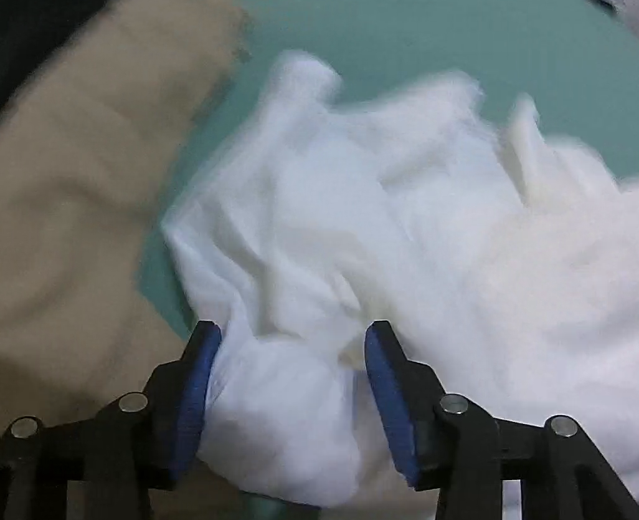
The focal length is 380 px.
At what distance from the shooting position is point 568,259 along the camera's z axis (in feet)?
0.556

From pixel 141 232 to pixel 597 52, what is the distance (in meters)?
0.756

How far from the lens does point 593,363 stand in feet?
0.480

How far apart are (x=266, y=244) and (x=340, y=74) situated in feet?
0.499

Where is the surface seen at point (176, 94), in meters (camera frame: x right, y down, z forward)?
(-0.062, -0.072, 0.150)

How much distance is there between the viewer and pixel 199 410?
3.44 inches

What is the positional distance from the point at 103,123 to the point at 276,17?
0.205m

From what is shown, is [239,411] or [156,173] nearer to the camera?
[239,411]

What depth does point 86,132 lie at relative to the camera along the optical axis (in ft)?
0.336

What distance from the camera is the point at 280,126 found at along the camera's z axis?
16.5 cm

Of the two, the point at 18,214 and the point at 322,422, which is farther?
the point at 322,422

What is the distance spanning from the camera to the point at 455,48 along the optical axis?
29.5cm

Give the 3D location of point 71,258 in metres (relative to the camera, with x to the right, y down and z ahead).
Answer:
(-0.072, 0.001, 0.095)

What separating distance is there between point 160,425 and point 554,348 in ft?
0.521

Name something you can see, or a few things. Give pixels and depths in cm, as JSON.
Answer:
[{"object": "tan garment", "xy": [36, 208], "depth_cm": 8.6}, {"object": "green bedsheet", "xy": [423, 9], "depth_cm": 32.5}]

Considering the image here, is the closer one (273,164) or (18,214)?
(18,214)

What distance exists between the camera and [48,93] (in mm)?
95

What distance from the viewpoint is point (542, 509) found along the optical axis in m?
0.051
